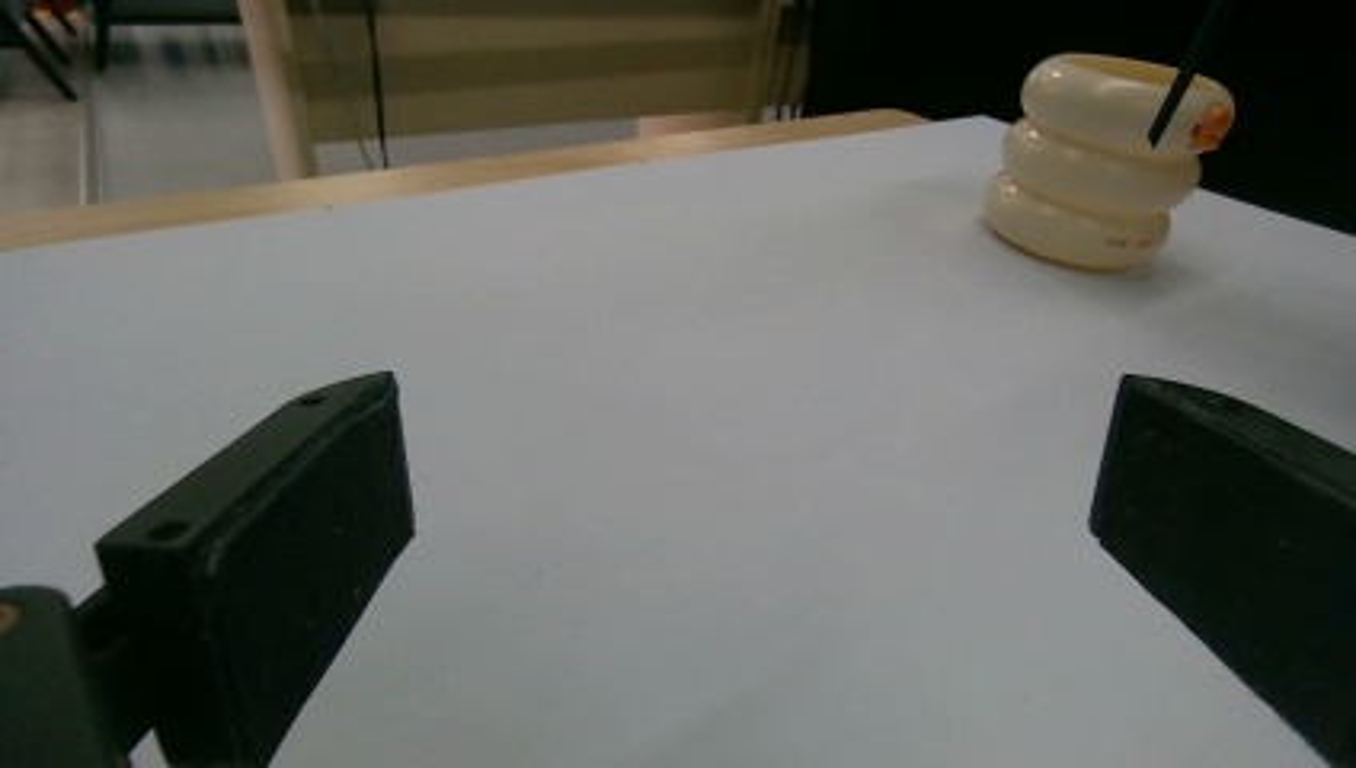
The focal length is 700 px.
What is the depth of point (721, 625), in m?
0.18
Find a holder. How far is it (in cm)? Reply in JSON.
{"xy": [1101, 177], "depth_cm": 36.4}
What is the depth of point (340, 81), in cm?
136.1
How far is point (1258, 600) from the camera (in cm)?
7.2
